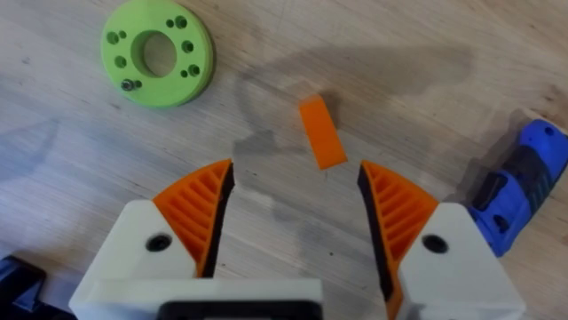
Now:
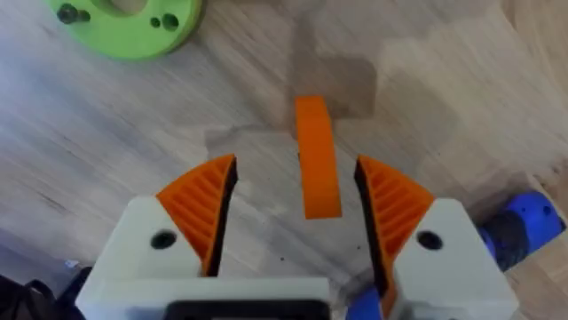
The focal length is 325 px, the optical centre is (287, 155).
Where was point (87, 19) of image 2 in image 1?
[140, 85]
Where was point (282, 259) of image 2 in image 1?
[332, 250]
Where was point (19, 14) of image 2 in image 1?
[95, 100]
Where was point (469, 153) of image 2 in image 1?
[461, 106]
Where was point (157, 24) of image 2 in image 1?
[185, 74]
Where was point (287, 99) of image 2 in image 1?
[292, 105]
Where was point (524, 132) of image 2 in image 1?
[502, 74]
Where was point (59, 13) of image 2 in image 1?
[122, 86]
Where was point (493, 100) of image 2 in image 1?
[460, 56]
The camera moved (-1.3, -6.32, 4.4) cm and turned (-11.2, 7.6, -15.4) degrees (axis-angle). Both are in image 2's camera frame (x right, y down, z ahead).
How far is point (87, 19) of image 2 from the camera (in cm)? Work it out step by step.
Same point in image 1: (140, 85)
Lens distortion: small
Corrected for the turn = (140, 85) rotated by (11.2, -7.6, 15.4) degrees = (108, -43)
Parallax in y = -43 - 19 = -62 px
Pixels from centre = -43 - 155 = -198 px
Depth = (focal length * move down - pixels from centre * move ahead) / parallax = (325 * (-6.32) - (-198) * 4.4) / (-62) = (-2054 - (-871.2)) / (-62) = -1182.8 / (-62) = 19.1 cm
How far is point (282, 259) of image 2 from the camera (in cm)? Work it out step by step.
Same point in image 1: (332, 250)
Lens distortion: small
Corrected for the turn = (332, 250) rotated by (11.2, -7.6, 15.4) degrees = (271, 187)
Parallax in y = 187 - 259 = -72 px
Pixels from centre = 187 - 155 = 32 px
Depth = (focal length * move down - pixels from centre * move ahead) / parallax = (325 * (-6.32) - 32 * 4.4) / (-72) = (-2054 - 140.8) / (-72) = -2194.8 / (-72) = 30.5 cm
